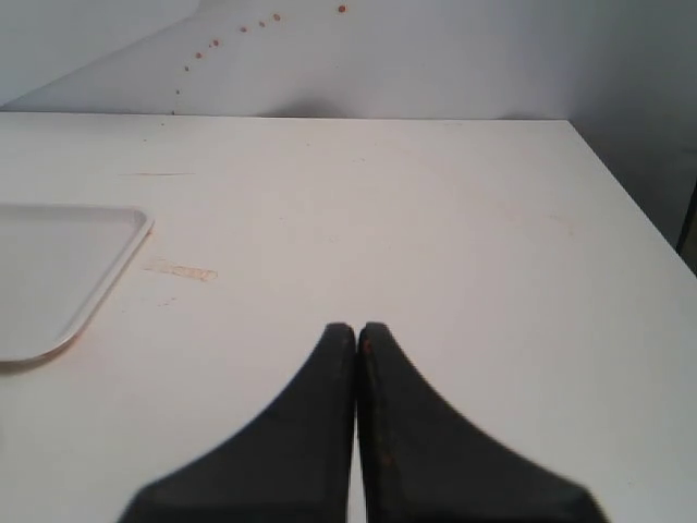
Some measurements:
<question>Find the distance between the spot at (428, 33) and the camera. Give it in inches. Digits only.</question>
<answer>27.7</answer>
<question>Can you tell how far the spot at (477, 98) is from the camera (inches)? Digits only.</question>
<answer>29.5</answer>
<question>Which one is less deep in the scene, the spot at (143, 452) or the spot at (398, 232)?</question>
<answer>spot at (143, 452)</answer>
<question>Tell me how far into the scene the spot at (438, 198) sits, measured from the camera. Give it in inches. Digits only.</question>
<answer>22.1</answer>
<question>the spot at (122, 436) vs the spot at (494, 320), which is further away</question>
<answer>spot at (494, 320)</answer>
